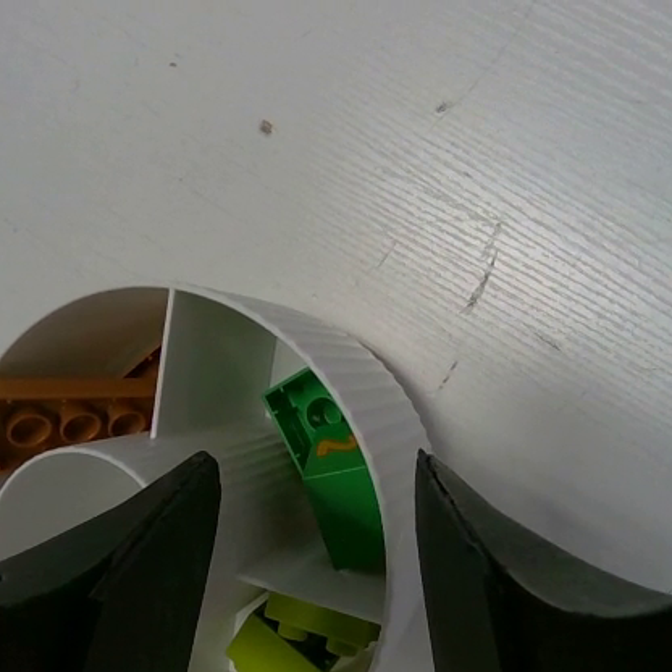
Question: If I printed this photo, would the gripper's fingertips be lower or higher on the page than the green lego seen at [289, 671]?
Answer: Higher.

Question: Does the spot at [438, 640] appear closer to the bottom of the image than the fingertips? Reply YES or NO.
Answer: YES.

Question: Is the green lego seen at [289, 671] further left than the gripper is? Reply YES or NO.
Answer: YES.

